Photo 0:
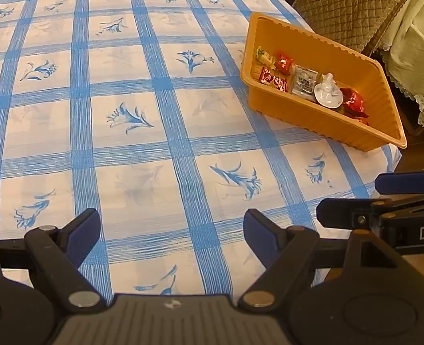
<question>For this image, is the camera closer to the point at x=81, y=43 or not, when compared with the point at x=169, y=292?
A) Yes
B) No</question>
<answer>B) No</answer>
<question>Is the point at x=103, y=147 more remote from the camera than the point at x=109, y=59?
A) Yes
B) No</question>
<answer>B) No</answer>
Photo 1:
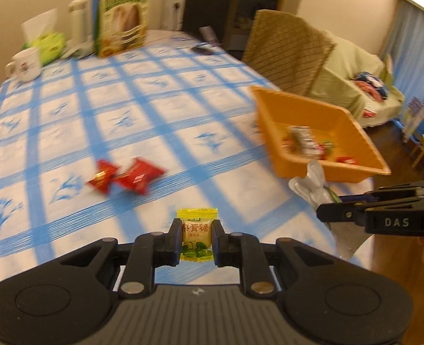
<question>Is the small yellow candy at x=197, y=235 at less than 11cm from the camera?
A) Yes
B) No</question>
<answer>B) No</answer>
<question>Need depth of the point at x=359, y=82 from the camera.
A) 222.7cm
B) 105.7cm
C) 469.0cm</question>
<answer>A) 222.7cm</answer>
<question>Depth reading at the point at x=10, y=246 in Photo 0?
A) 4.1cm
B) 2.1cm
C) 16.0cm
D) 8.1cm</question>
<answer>D) 8.1cm</answer>
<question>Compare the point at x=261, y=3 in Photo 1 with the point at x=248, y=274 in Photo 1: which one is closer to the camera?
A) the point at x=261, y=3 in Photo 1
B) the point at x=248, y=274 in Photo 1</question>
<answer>B) the point at x=248, y=274 in Photo 1</answer>
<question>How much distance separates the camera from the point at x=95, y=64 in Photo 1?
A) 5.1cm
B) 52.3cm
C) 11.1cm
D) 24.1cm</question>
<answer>B) 52.3cm</answer>
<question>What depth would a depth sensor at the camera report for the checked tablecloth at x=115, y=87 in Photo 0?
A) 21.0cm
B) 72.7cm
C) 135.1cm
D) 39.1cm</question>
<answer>D) 39.1cm</answer>
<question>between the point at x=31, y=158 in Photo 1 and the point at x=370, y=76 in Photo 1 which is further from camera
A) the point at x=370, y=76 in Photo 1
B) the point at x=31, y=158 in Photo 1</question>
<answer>A) the point at x=370, y=76 in Photo 1</answer>
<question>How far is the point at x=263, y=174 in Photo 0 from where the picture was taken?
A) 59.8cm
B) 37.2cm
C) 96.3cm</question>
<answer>B) 37.2cm</answer>
